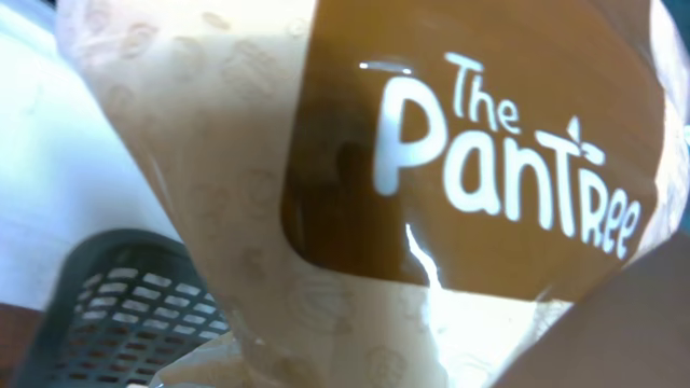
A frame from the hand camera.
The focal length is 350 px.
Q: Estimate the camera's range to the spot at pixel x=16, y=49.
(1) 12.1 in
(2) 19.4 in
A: (1)
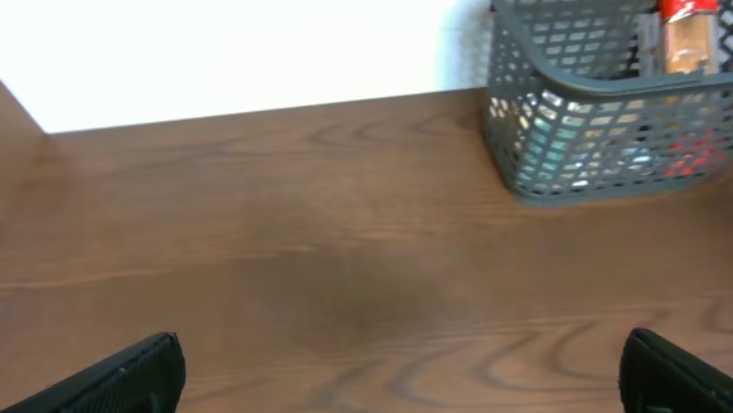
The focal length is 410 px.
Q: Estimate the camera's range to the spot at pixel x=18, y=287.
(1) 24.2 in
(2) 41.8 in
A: (1)
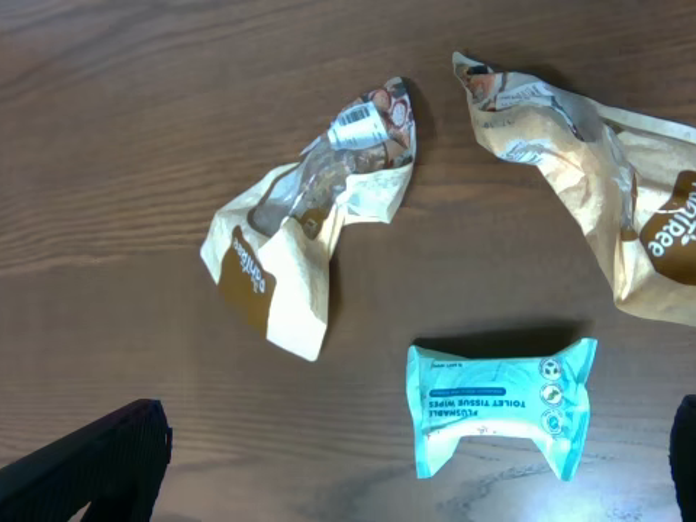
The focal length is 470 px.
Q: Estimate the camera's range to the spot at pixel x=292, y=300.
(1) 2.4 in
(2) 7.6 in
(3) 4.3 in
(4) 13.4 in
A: (4)
